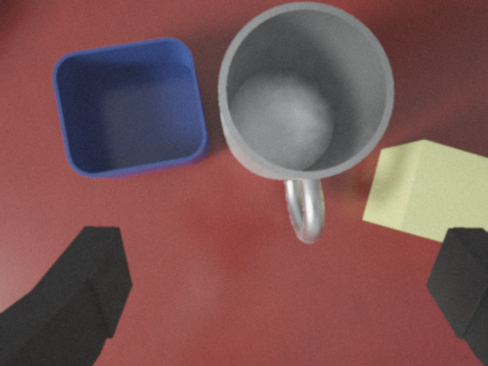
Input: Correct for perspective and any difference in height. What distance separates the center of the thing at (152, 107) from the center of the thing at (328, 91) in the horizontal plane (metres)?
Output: 0.087
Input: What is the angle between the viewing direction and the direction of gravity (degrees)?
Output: 3
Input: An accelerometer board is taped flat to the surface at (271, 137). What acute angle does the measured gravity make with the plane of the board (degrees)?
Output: 90
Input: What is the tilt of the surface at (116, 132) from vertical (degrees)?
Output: 90
